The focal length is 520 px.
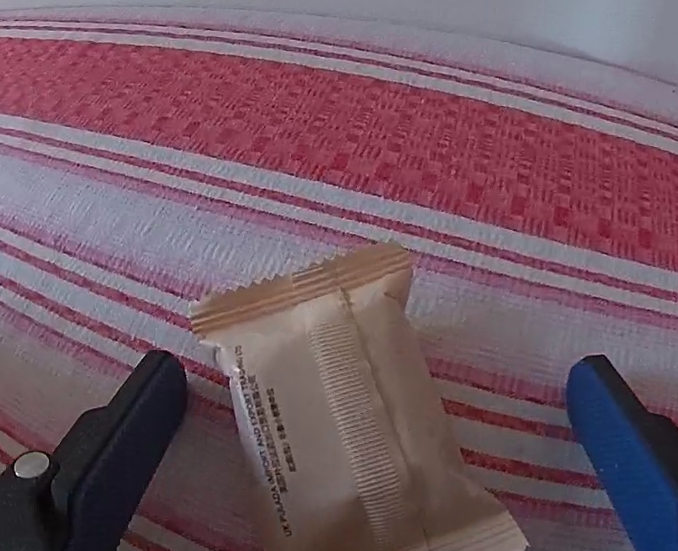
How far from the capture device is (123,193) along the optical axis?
14.4cm

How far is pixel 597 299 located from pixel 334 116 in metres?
0.095

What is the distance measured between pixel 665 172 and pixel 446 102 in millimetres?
75

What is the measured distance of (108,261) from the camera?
13.2 cm

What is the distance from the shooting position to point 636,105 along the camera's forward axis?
0.507 ft

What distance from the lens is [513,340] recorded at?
115mm

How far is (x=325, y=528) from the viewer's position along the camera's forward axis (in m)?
0.084

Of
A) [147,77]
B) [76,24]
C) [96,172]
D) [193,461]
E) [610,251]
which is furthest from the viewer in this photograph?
[76,24]

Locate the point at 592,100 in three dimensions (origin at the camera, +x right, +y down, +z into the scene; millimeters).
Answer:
(87, -58, 156)

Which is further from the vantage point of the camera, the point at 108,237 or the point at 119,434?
the point at 108,237

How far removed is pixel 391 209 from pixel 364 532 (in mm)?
82

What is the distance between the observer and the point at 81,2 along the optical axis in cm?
21.6

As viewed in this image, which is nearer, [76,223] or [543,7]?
[76,223]

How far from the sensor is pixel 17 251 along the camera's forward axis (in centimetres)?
13.6

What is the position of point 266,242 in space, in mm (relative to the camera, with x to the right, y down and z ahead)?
(-19, -8, 133)

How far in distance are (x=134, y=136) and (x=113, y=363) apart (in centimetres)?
7.9

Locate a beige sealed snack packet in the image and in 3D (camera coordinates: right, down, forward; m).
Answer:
[361, 437], at (0.004, 0.029, 0.089)

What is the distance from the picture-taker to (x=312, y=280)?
10.6cm
